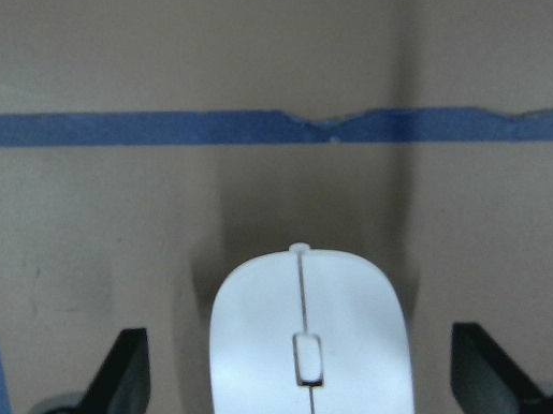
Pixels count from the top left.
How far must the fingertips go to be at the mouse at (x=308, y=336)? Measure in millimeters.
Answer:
23 millimeters
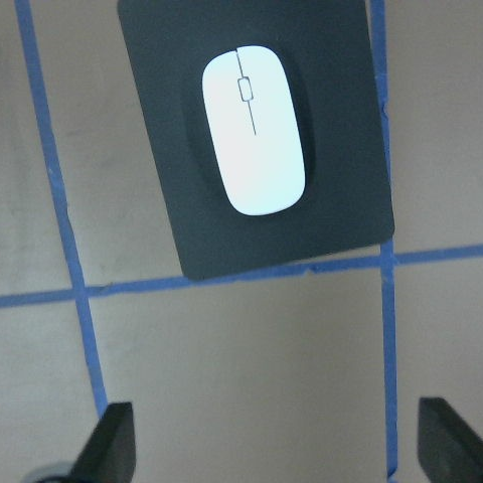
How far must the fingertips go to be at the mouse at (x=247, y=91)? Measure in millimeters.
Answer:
219 millimeters
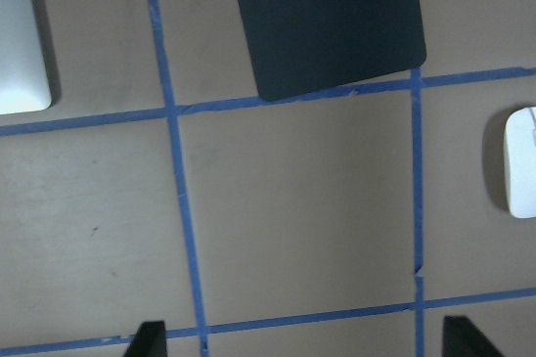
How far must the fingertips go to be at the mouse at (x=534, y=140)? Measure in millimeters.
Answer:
379 millimeters
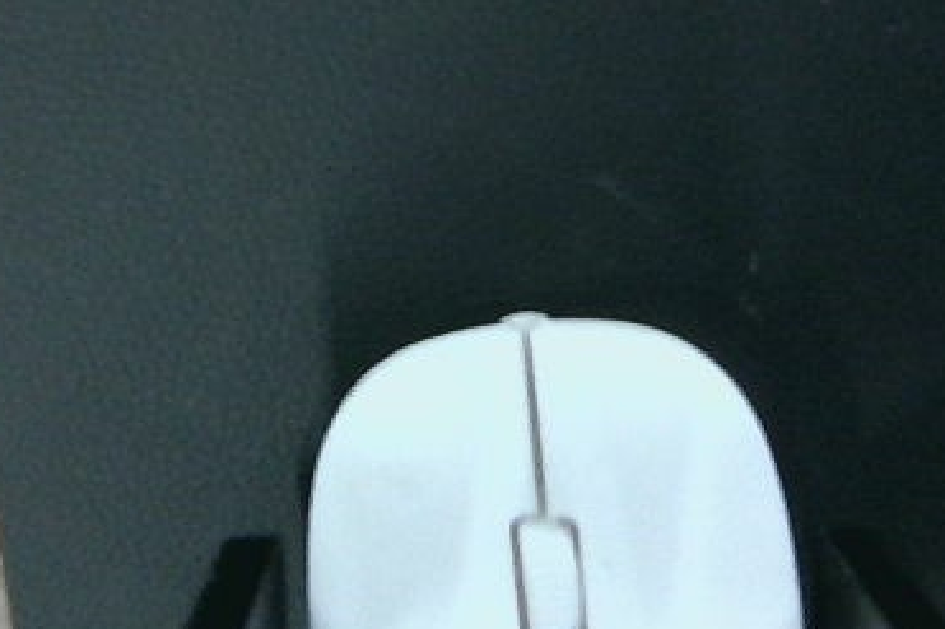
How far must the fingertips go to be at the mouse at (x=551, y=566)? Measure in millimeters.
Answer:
28 millimeters
